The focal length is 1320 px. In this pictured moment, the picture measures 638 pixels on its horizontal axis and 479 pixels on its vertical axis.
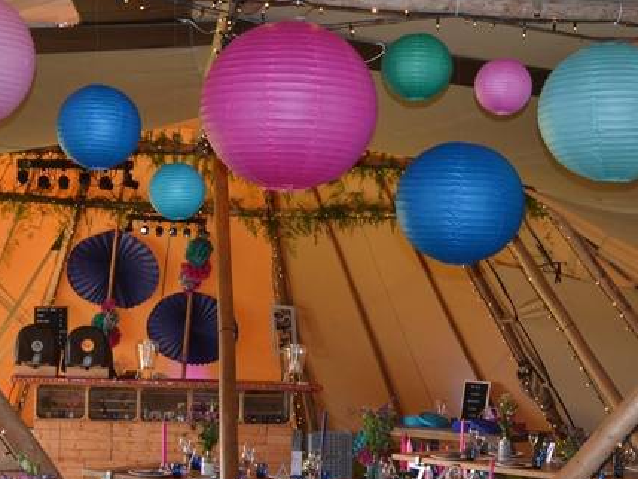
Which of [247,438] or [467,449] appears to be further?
[247,438]

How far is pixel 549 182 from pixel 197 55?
2147 mm

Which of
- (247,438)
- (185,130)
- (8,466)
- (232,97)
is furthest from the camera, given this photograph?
(247,438)

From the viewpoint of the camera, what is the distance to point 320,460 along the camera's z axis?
855 centimetres

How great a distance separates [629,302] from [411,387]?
3986 millimetres

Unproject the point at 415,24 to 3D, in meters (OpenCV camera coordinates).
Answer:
(0.42, -0.93, 5.85)

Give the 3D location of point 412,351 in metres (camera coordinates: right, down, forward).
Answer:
(0.97, 1.16, 13.70)

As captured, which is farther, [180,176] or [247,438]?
[247,438]

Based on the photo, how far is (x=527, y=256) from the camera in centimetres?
972

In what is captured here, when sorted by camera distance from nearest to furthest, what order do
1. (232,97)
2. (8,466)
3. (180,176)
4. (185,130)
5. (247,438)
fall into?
(232,97) < (180,176) < (8,466) < (185,130) < (247,438)

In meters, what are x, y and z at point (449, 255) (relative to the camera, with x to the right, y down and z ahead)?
(0.44, 0.05, 4.53)

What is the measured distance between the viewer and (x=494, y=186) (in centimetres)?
446

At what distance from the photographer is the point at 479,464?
8881 millimetres

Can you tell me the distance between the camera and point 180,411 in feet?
43.4

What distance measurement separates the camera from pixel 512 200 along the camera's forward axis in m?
4.53

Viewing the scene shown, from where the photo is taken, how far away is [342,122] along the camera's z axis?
4100 millimetres

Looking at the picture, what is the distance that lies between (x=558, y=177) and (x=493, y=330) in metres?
5.71

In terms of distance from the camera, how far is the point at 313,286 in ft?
45.7

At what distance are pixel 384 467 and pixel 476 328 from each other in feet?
16.3

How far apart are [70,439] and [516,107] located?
9158 millimetres

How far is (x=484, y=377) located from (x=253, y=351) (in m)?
2.82

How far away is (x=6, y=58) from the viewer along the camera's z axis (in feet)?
12.9
